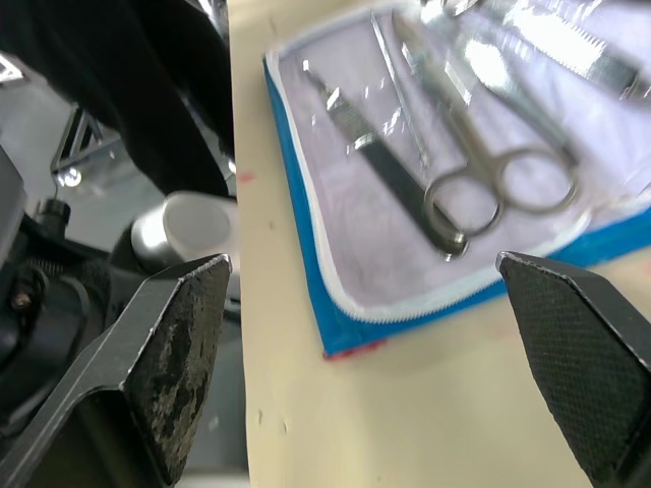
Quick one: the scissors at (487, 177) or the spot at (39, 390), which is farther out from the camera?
The spot at (39, 390).
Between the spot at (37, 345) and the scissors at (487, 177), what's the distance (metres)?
0.230 metres.
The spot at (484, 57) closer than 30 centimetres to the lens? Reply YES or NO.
YES.
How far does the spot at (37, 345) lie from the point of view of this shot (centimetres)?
20.5 centimetres.
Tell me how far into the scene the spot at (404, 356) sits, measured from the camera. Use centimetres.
11.7 centimetres.
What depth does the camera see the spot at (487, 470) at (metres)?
0.093 metres.
